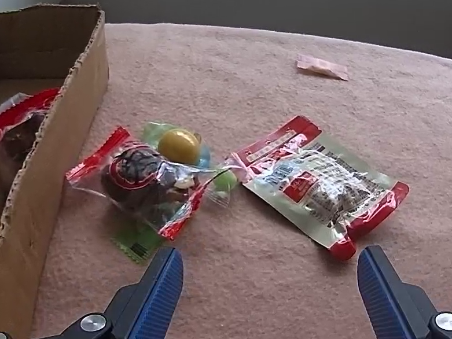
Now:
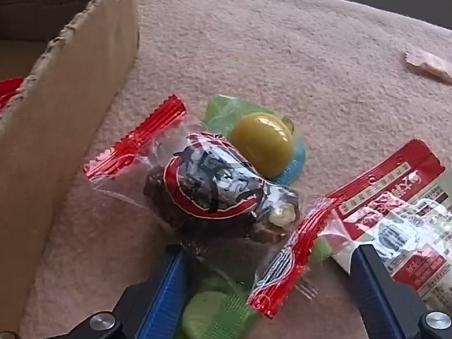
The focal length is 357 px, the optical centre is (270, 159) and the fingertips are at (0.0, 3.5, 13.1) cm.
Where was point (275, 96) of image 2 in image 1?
[202, 100]
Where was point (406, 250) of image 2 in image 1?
[291, 176]
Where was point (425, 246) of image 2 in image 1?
[305, 174]
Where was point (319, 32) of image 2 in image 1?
[232, 54]
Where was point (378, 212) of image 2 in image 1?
[272, 159]
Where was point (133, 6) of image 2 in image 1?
[104, 50]
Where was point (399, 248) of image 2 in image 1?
[286, 175]
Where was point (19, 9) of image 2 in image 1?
[19, 55]
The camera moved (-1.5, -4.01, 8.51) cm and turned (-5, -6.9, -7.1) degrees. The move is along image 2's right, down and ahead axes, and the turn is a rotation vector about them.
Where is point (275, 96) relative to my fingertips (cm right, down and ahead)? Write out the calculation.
In image 1: (202, 100)
Lens distortion: small
Without the rotation = (202, 100) rotated by (5, 6.9, 7.1) degrees = (255, 63)
Parallax in y = 63 - 96 = -33 px
Pixels from centre = 63 - 159 = -96 px
Depth = (focal length * move down - pixels from centre * move ahead) / parallax = (357 * (-4.01) - (-96) * 8.51) / (-33) = (-1431.57 - (-816.96)) / (-33) = -614.61 / (-33) = 18.6 cm
Right of the camera = (x - centre x) * depth / focal length = (275 - 270) * 18.6 / 357 = 0.3 cm
Down from the camera = (y - centre y) * depth / focal length = (96 - 159) * 18.6 / 357 = -3.3 cm
From the fingertips = (right, down, depth) - fingertips = (0.3, -3.3, 18.6) - (0.0, 3.5, 13.1) = (0.3, -6.8, 5.5) cm
Between the fingers? no
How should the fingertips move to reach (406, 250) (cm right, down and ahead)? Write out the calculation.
In image 1: (291, 176)
Lens distortion: noticeable, but triangulation still works here
Without the rotation = (291, 176) rotated by (5, 6.9, 7.1) degrees = (334, 150)
Parallax in y = 150 - 250 = -100 px
Pixels from centre = 150 - 159 = -9 px
Depth = (focal length * move down - pixels from centre * move ahead) / parallax = (357 * (-4.01) - (-9) * 8.51) / (-100) = (-1431.57 - (-76.59)) / (-100) = -1354.98 / (-100) = 13.5 cm
Right of the camera: about 5.6 cm
Down from the camera: about 3.7 cm
From the fingertips = (right, down, depth) - fingertips = (5.6, 3.7, 13.5) - (0.0, 3.5, 13.1) = (5.6, 0.2, 0.4) cm
Between the fingers? no
